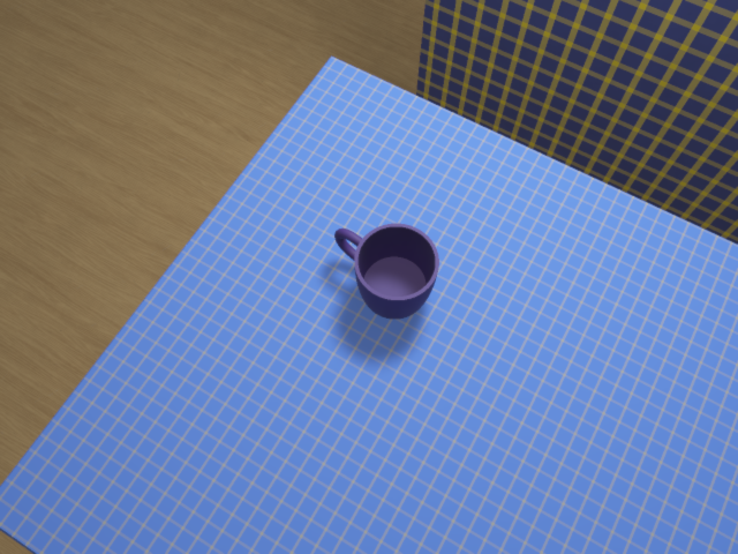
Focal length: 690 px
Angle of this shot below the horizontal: 66 deg
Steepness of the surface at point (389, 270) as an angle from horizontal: 0 deg
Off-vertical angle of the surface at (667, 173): 0 deg
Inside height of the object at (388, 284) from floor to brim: 2.3 inches
